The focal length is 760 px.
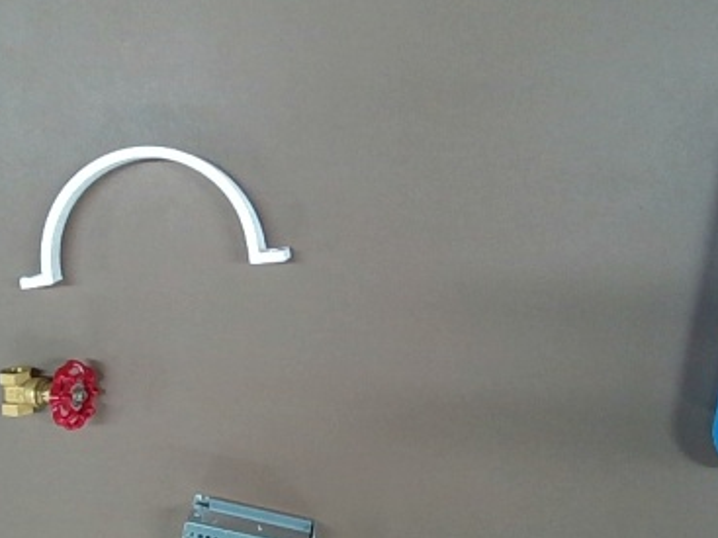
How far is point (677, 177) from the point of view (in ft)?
1.863

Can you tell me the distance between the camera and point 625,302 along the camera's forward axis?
57.6cm

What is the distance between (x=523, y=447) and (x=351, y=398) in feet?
0.446

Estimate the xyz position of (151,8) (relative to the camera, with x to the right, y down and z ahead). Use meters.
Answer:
(-0.148, -0.185, 0.543)

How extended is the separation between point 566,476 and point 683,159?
0.802 ft

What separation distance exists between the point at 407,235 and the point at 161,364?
210 mm

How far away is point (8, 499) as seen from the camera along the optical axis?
575 millimetres

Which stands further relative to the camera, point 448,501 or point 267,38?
point 448,501

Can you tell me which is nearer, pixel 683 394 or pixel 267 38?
pixel 267 38

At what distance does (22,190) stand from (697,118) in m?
0.487

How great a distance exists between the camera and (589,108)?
561mm

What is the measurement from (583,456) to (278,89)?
356mm

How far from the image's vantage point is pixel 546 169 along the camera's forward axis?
564mm

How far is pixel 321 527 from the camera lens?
0.585m

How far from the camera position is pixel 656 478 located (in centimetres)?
59.0

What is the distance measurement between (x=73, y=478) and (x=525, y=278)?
0.383 m

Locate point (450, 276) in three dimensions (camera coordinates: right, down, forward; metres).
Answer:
(0.066, 0.007, 0.569)

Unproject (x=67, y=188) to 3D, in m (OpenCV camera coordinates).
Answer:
(-0.209, -0.058, 0.530)

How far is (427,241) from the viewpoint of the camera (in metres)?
0.566

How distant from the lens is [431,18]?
1.808 ft
